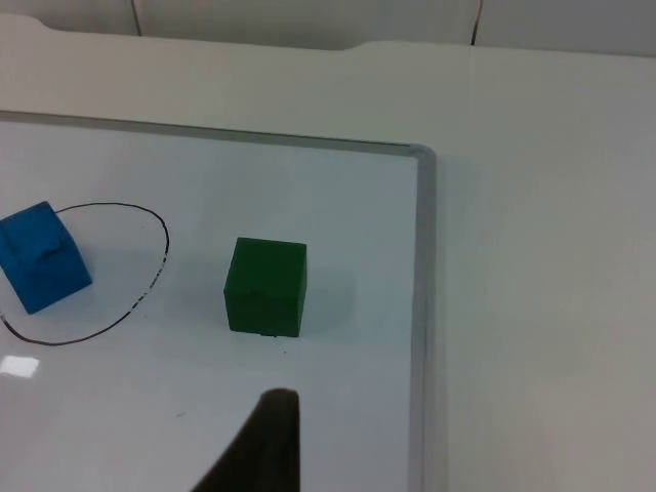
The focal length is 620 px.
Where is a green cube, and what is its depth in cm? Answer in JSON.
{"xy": [268, 288], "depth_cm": 41.1}
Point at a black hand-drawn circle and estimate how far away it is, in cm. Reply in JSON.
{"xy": [114, 267], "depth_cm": 48.6}
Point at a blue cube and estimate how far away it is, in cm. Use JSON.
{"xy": [41, 257], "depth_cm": 42.4}
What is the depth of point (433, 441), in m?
0.395
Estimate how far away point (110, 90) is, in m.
0.645
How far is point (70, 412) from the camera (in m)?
0.405
